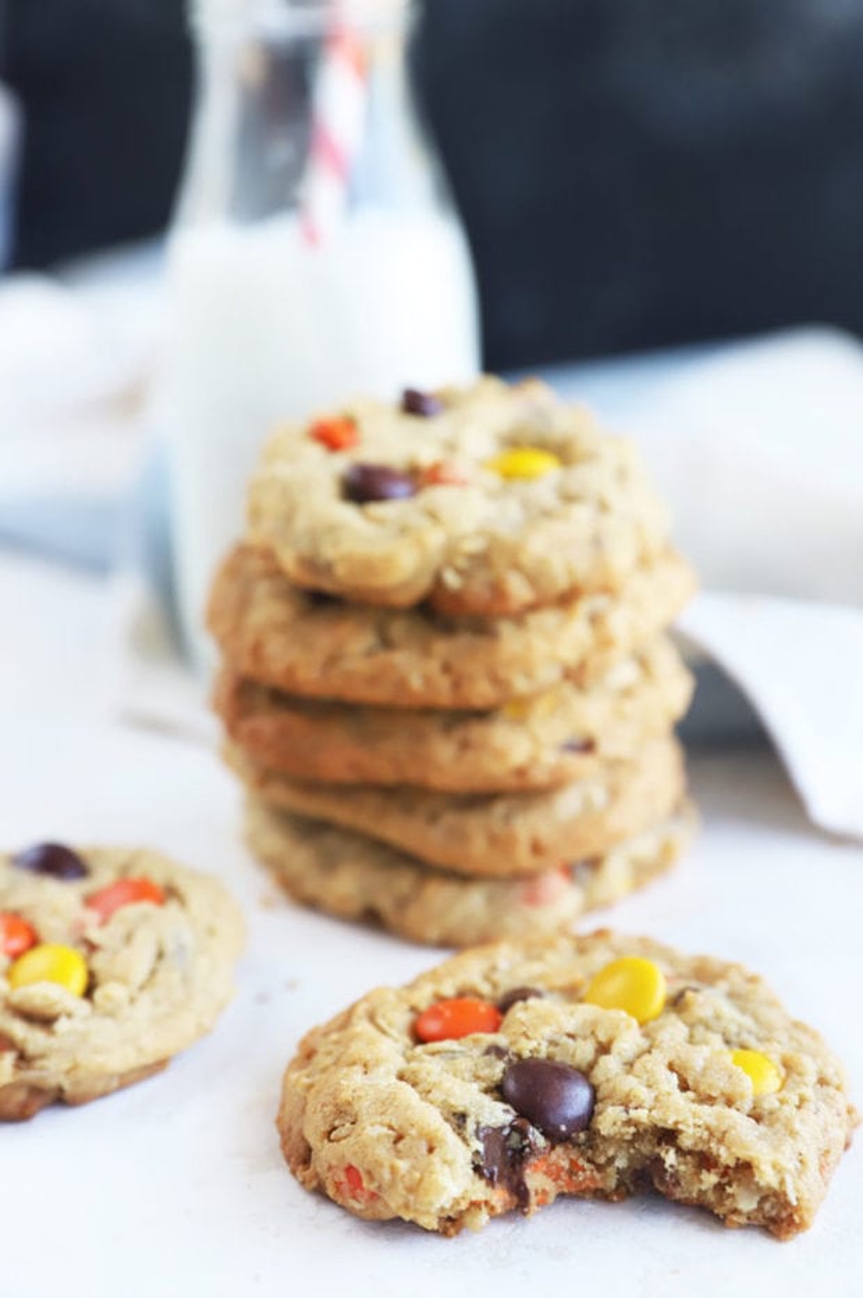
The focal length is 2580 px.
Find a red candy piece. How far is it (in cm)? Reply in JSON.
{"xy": [457, 1018], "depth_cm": 36.2}
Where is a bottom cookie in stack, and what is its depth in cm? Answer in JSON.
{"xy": [450, 893], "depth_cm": 40.5}
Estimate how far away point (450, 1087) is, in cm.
34.5
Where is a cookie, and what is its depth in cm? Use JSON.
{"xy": [429, 641], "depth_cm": 39.4}
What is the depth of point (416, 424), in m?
0.430
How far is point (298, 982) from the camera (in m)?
0.398
